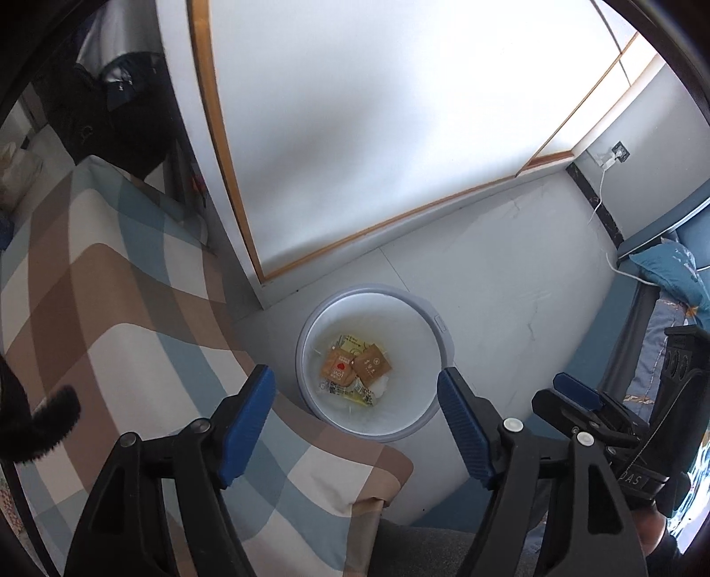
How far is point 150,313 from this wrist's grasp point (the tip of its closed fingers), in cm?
14.8

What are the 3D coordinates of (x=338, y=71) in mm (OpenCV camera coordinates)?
(-12, -182, 157)

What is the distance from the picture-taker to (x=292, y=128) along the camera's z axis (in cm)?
19.7

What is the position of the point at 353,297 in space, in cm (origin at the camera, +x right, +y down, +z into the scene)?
(0.0, -0.8, 36.5)

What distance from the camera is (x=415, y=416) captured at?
0.322 m

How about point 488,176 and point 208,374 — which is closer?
point 208,374

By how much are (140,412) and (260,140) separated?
215 millimetres

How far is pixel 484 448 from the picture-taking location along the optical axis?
0.065 m

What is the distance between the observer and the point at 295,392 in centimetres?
51.4

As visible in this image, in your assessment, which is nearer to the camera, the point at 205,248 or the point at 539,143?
the point at 205,248

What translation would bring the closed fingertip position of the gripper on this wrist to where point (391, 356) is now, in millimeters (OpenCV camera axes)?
(69, 63, 365)

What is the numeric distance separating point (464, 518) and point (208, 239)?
0.629 meters

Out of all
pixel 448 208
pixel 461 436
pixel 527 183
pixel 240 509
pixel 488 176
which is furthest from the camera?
pixel 527 183

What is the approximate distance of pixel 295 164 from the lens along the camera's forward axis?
24.3 centimetres

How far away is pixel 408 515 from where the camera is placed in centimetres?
46.2

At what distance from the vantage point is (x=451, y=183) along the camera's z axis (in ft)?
1.631

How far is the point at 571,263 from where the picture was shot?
76.6 cm

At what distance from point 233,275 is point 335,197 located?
0.325 m

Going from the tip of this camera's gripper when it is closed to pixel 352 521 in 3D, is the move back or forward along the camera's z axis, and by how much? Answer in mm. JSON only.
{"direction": "forward", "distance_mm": 25}

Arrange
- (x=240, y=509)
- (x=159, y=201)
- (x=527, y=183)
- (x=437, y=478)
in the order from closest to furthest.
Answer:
1. (x=240, y=509)
2. (x=159, y=201)
3. (x=437, y=478)
4. (x=527, y=183)

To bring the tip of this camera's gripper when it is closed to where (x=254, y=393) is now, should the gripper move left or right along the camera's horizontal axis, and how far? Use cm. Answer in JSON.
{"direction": "left", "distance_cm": 3.6}

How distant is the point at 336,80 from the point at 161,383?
246 millimetres

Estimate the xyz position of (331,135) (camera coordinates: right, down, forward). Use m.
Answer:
(-0.022, -0.163, 0.229)

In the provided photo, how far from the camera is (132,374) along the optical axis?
11.0 cm

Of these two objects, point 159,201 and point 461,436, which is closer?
point 461,436

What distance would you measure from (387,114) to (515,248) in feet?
2.187

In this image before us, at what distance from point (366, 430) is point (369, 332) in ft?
0.721
